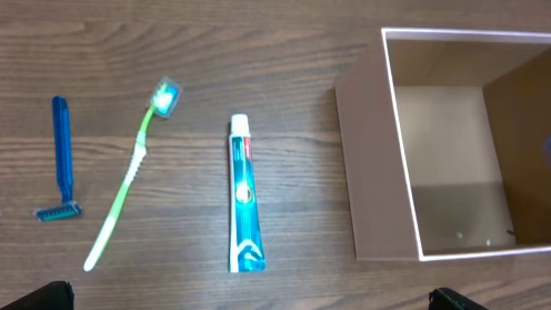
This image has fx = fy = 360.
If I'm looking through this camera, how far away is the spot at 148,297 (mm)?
About 299 mm from the camera.
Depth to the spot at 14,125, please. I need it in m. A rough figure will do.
It's roughly 0.31 m from the lens.
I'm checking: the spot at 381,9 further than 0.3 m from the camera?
yes
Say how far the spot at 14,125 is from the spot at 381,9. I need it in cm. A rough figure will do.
Close to 41 cm.
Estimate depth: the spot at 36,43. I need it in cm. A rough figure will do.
Around 34 cm.
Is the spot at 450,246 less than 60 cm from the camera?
yes
